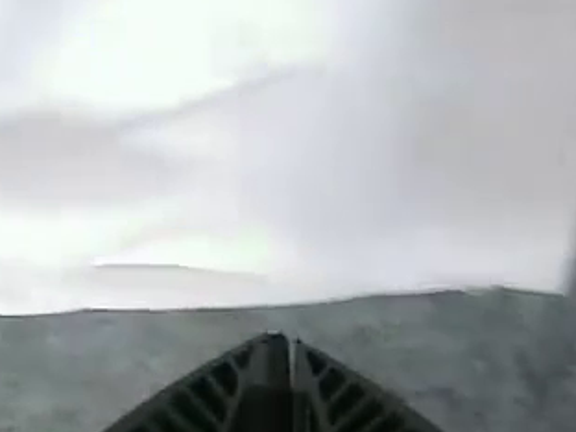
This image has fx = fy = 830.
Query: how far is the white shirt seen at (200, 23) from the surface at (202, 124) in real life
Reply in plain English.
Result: Straight-line distance, the surface at (202, 124) to the white shirt seen at (200, 23): 0.019 metres.
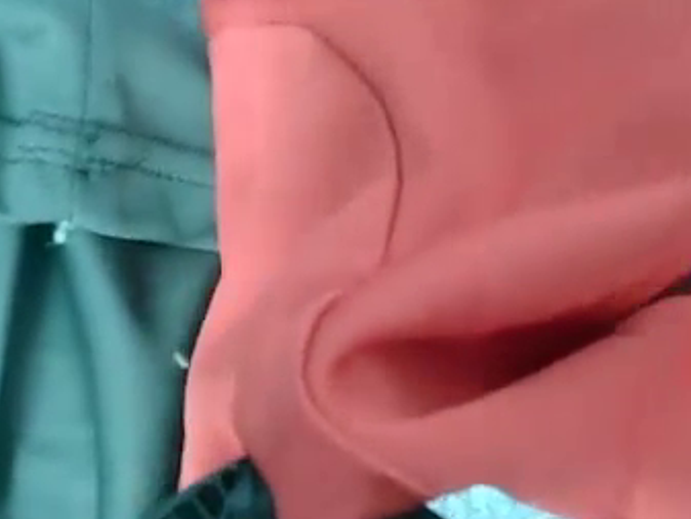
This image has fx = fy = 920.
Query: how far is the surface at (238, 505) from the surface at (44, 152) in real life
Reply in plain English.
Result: Straight-line distance, the surface at (44, 152) to the surface at (238, 505): 0.074 metres.
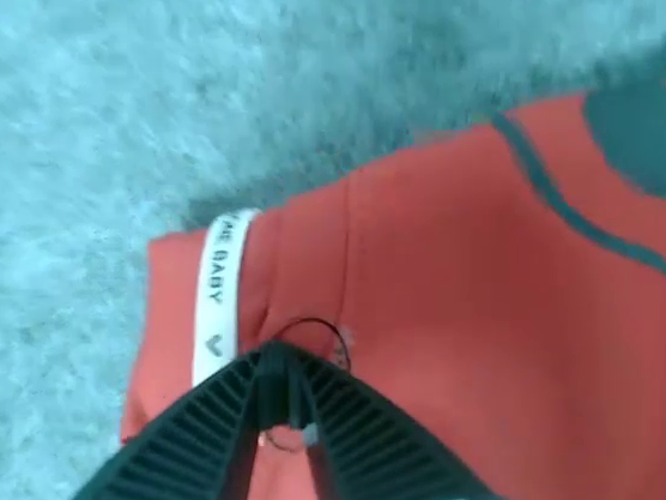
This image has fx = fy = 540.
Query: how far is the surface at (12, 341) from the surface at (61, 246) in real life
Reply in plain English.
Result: Straight-line distance, the surface at (61, 246) to the surface at (12, 341): 0.032 metres.
